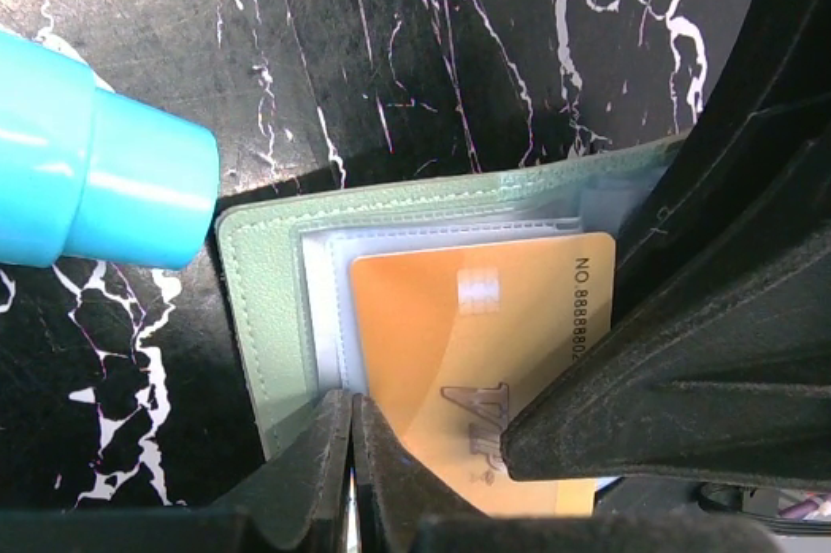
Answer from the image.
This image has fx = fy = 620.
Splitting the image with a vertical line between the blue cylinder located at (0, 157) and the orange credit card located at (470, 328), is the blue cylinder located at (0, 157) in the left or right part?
left
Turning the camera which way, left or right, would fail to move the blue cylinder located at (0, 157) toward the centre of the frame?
right
